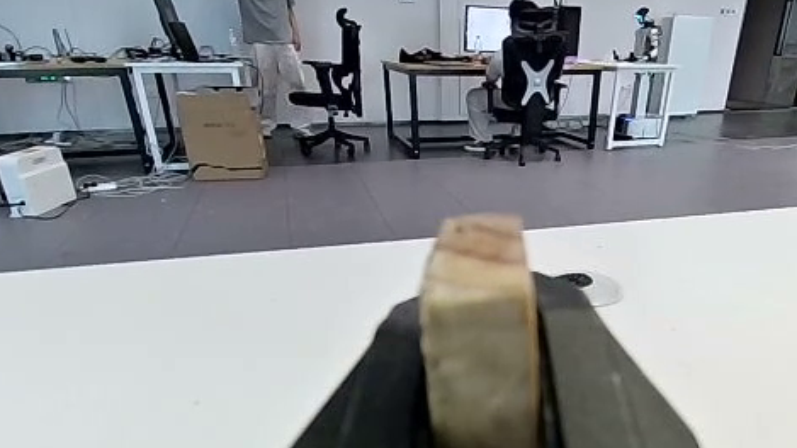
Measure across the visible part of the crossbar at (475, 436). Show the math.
Real size ≈ 1.2 cm
Endpoints: (436, 439), (538, 433)
Apparent size = √((538 − 436)² + (439 − 433)²) = 102 px
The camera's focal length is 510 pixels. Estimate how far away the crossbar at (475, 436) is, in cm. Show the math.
Depth = focal length × real size ÷ apparent size = 510 × 1.2 ÷ 102 = 6.0 cm
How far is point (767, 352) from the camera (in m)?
0.300
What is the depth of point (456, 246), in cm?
7.2
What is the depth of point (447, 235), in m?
0.076
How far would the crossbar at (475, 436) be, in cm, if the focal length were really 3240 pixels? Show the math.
Depth = focal length × real size ÷ apparent size = 3240 × 1.2 ÷ 102 = 38.1 cm
